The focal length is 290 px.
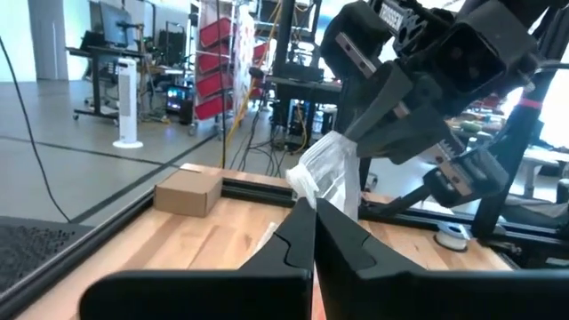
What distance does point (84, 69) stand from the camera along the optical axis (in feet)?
15.482

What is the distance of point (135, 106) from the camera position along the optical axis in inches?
119.21

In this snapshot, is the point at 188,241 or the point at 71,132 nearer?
the point at 188,241

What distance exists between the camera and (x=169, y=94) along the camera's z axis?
4043mm

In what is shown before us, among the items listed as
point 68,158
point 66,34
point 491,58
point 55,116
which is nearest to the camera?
point 491,58

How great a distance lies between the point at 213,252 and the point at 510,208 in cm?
182.2

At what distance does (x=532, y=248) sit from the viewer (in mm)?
646

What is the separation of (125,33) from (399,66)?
13.867 feet

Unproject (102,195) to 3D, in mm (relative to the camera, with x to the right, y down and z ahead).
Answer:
(-1325, 234, 2056)

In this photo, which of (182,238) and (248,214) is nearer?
(182,238)

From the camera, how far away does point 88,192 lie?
2.055 meters

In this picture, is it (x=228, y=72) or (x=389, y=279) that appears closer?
(x=389, y=279)

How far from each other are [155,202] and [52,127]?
12.479ft

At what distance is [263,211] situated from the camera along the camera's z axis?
0.632 metres

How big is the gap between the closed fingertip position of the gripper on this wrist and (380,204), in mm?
620

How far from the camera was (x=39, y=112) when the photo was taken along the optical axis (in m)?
3.898

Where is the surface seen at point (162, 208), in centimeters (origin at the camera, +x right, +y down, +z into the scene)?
(-24.5, 9.0, 56.5)

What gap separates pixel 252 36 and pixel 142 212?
3593mm

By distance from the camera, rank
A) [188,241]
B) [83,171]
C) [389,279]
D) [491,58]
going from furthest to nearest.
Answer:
1. [83,171]
2. [188,241]
3. [491,58]
4. [389,279]

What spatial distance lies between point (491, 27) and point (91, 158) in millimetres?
3145

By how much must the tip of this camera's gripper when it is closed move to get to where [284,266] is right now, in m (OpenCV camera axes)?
(-0.011, 0.002, -0.051)

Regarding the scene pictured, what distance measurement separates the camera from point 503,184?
20.8 cm

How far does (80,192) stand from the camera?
2038 mm

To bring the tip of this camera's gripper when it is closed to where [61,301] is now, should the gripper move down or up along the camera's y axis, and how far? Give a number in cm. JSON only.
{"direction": "down", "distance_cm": 14.6}

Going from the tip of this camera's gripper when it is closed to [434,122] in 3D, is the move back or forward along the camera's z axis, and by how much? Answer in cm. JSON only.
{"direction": "forward", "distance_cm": 10.2}

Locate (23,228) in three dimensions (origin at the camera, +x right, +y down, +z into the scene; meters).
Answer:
(-0.631, 0.157, 0.683)

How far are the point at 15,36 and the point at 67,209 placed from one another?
12.756 ft
